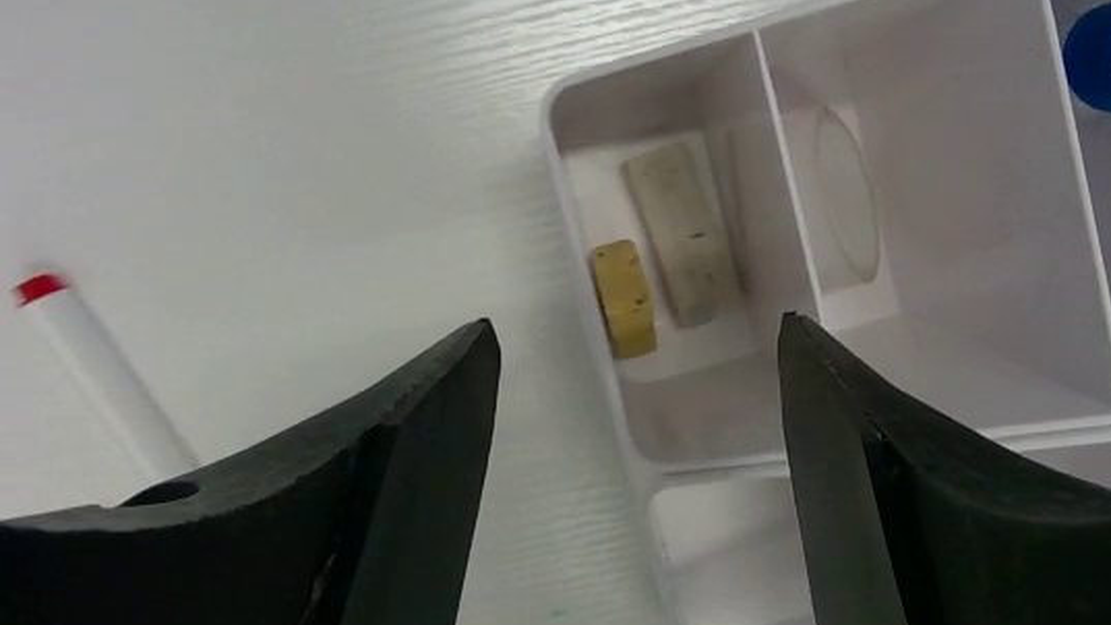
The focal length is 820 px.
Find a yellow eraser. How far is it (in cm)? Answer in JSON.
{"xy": [623, 301], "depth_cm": 23.1}
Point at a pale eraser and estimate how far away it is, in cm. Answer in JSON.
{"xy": [685, 226], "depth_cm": 25.3}
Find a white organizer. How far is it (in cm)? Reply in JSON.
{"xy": [652, 69], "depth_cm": 18.6}
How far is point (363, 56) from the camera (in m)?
0.246
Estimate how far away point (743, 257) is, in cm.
24.8
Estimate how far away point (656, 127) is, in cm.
25.6
